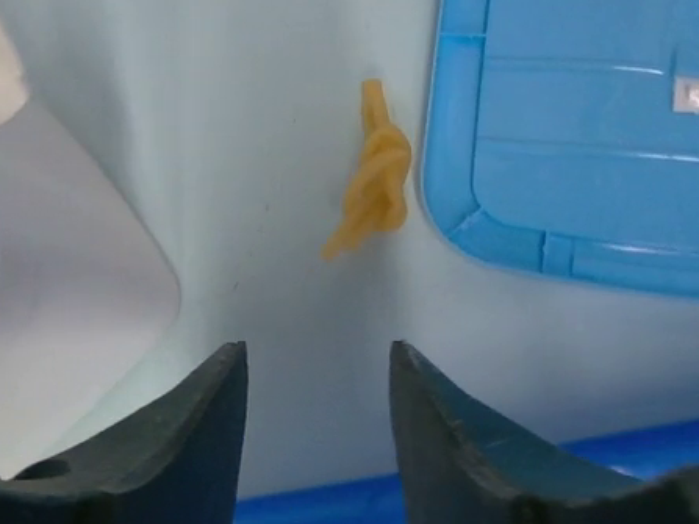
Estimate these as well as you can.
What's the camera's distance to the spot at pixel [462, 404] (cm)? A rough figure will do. 10
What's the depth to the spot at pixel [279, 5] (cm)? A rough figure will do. 35
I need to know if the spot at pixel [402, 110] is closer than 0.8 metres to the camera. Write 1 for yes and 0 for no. 1
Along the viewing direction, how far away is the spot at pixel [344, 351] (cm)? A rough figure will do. 32
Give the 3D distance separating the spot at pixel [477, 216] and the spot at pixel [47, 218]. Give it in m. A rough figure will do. 0.19
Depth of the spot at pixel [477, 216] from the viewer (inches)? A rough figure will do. 12
